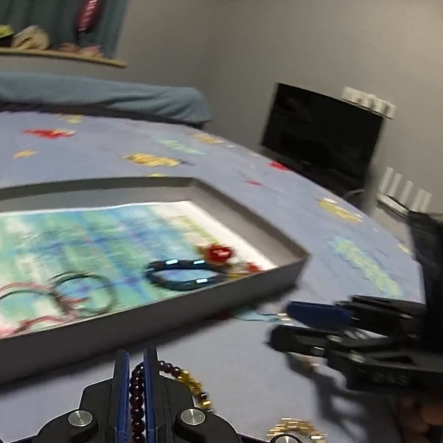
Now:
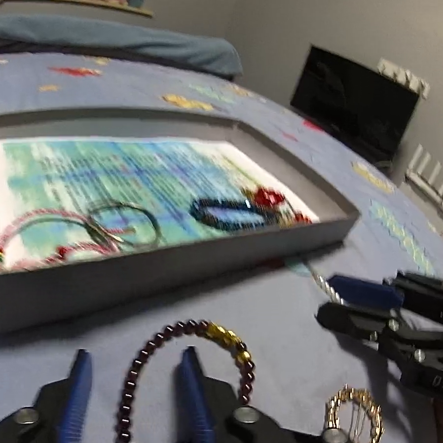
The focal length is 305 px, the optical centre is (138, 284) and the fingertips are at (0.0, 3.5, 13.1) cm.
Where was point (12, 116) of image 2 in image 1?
out of view
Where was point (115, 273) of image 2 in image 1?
[75, 336]
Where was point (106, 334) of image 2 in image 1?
[68, 384]
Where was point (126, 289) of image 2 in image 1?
[81, 349]
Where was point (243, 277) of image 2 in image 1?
[191, 330]
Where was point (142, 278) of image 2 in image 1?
[98, 339]
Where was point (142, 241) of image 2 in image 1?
[99, 307]
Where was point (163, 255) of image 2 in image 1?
[116, 318]
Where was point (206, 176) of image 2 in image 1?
[163, 238]
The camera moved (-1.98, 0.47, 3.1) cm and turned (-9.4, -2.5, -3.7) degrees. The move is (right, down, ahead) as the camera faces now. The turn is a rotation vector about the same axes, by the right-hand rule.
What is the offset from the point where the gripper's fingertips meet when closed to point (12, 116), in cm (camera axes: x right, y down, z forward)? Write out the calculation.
In image 1: out of view, so can't triangulate
Depth by eye ≈ 21.3 cm
Right of the camera ≈ -10.7 cm
Down from the camera ≈ -14.3 cm
From the fingertips = (right, down, depth) − fingertips = (-10.7, -14.3, 21.3) − (0.0, 3.5, 13.1) = (-10.7, -17.8, 8.2) cm
Between the fingers? no
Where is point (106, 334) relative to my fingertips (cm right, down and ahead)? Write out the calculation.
In image 1: (68, 384)
Lens distortion: too large to triangulate
Depth by eye ≈ 12.9 cm
Right of the camera = (x − centre x) × depth ÷ focal length = (106 − 138) × 12.9 ÷ 305 = -1.4 cm
Down from the camera = (y − centre y) × depth ÷ focal length = (334 − 284) × 12.9 ÷ 305 = 2.1 cm
From the fingertips = (right, down, depth) − fingertips = (-1.4, 2.1, 12.9) − (0.0, 3.5, 13.1) = (-1.4, -1.4, -0.2) cm
Between the fingers? maybe
